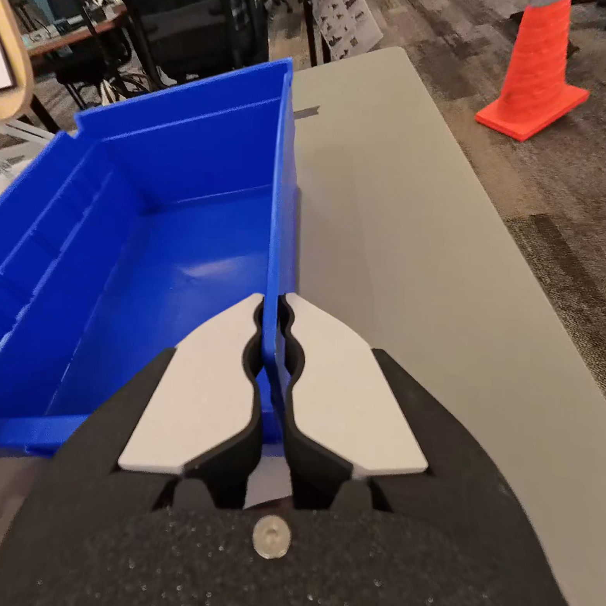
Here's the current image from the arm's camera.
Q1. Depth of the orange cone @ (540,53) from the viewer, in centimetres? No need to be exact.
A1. About 135 cm

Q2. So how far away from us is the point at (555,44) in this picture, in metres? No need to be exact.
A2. About 1.33 m

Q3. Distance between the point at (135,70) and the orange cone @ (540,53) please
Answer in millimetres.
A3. About 2566 mm

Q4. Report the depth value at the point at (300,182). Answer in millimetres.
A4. About 340 mm

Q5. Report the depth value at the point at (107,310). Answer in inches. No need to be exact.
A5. About 10 in

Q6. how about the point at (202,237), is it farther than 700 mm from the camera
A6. No

